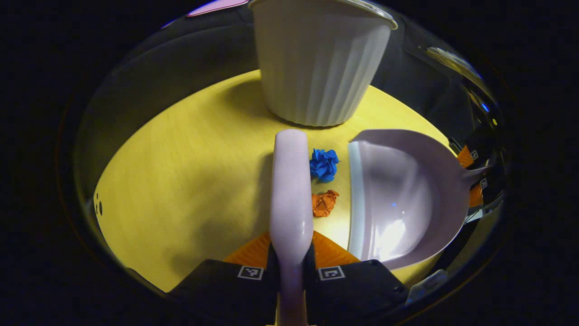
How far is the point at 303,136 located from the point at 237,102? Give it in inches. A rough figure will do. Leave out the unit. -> 8
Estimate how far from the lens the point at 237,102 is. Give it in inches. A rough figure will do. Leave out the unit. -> 10
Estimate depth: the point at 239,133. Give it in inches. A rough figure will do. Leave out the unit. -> 9
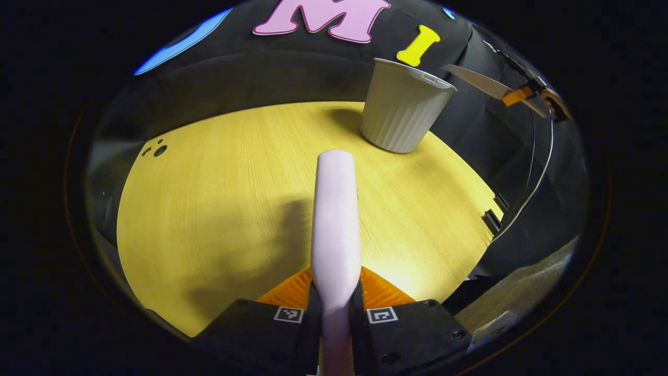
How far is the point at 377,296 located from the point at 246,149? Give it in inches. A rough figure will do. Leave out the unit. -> 14
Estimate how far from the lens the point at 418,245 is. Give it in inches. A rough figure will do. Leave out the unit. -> 10
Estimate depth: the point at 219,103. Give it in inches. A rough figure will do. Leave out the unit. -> 14
